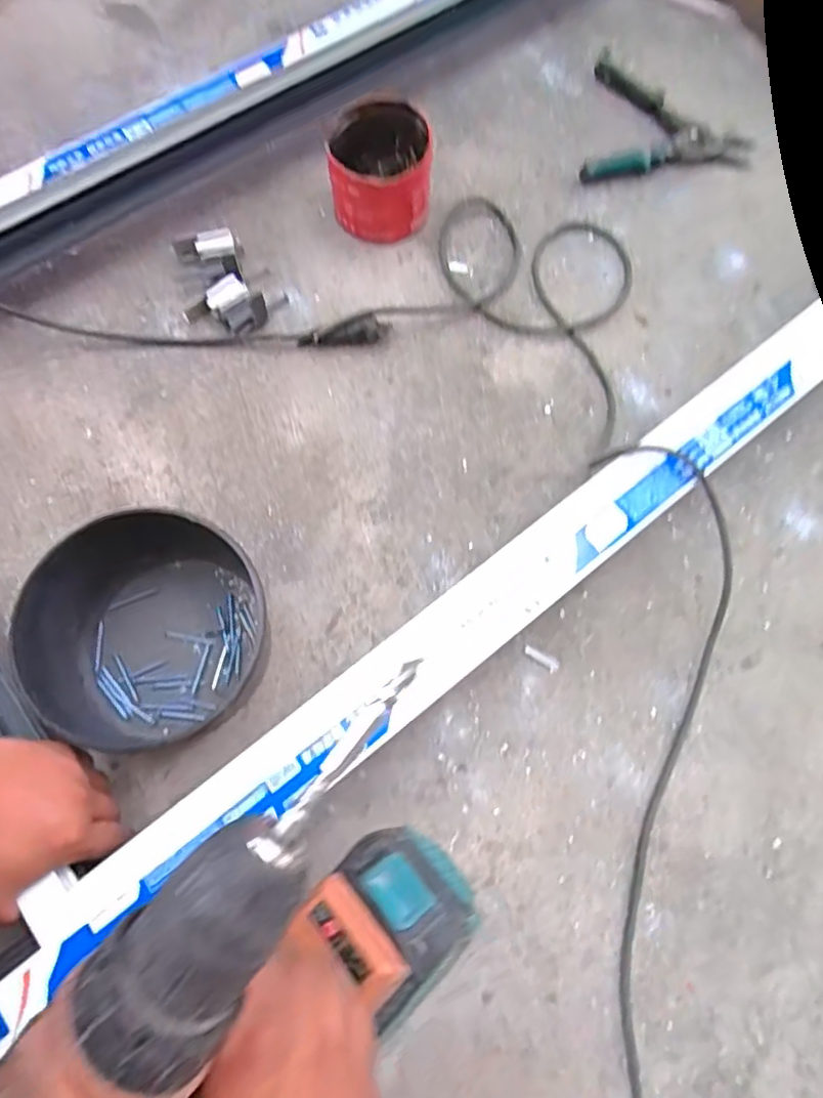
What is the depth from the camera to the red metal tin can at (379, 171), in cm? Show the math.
Edges: (381, 98), (381, 244)
Physical size across the view ~ 15.9 cm
Size in pixels = 244 - 98 = 146 px
Focal length ~ 620 px
Distance from the camera = focal length * physical size / size in pixels = 620 * 15.9 / 146 = 67.5 cm
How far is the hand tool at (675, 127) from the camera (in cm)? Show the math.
Edges: (583, 163), (748, 163)
Physical size across the view ~ 19.5 cm
Size in pixels = 748 - 583 = 165 px
Distance from the camera = focal length * physical size / size in pixels = 620 * 19.5 / 165 = 73.3 cm
